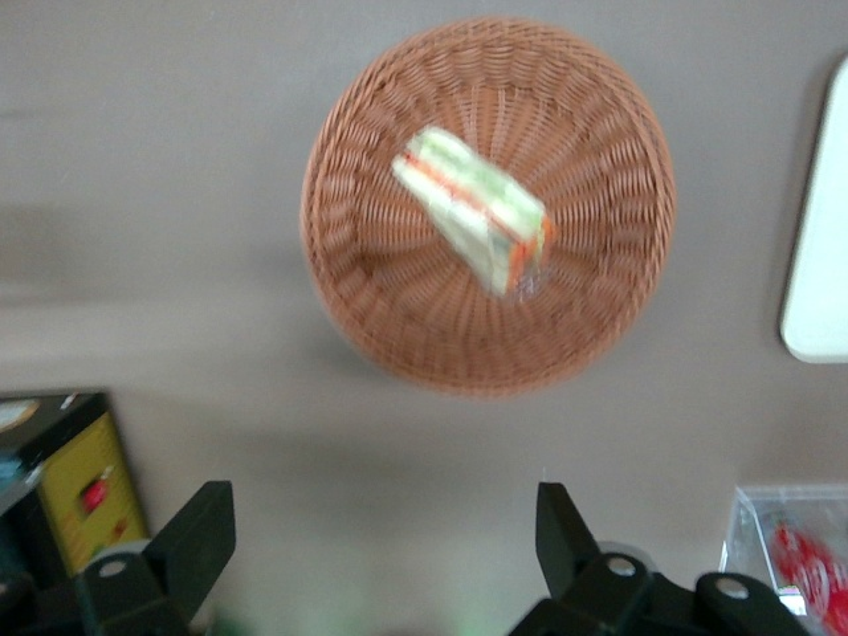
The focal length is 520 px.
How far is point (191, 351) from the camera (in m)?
0.508
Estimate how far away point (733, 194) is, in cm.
44.6
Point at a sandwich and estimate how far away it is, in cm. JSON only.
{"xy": [477, 228], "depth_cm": 35.1}
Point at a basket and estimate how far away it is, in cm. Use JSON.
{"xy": [384, 312], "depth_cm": 46.5}
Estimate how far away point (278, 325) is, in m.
0.497
